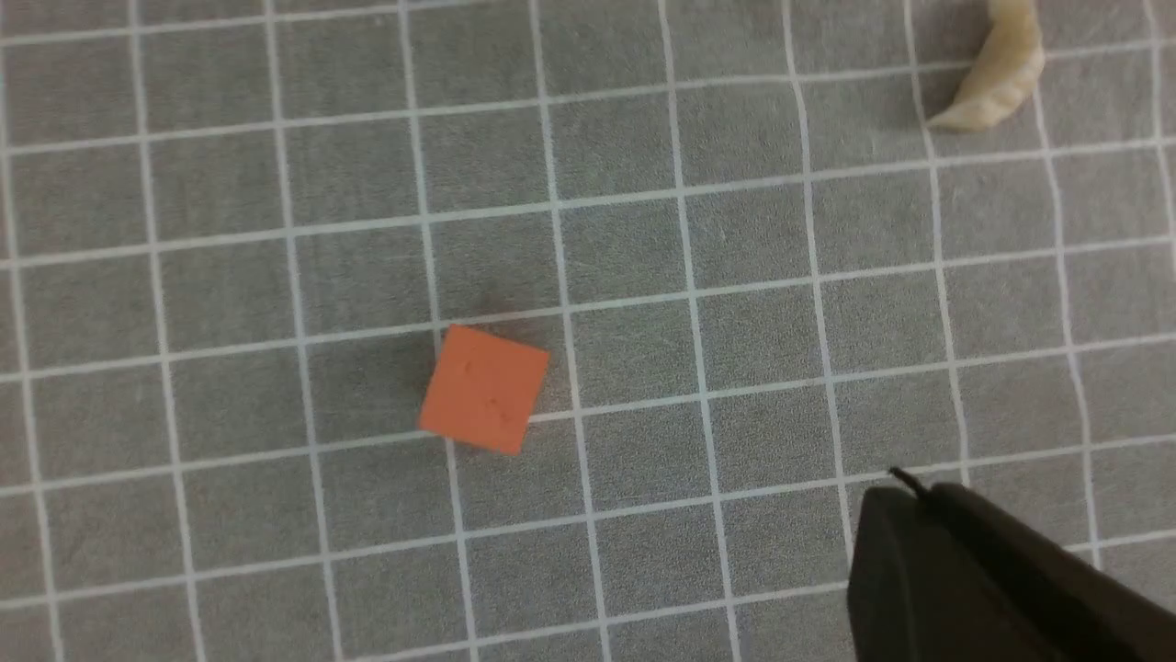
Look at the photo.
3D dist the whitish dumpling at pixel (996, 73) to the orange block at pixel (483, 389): 22.7 centimeters
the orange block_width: 3.6 centimeters
